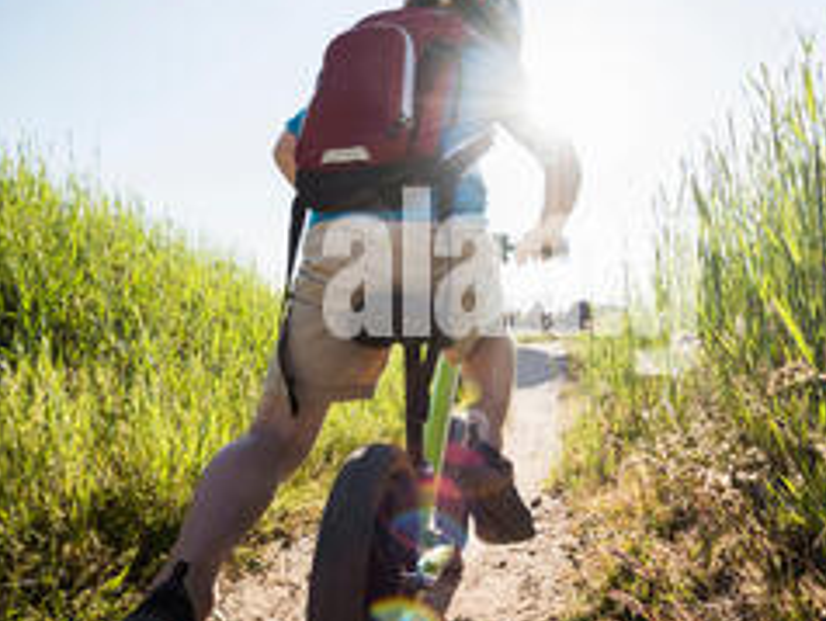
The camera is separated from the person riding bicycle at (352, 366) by 832 mm.
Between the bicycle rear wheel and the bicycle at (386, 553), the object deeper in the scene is the bicycle.
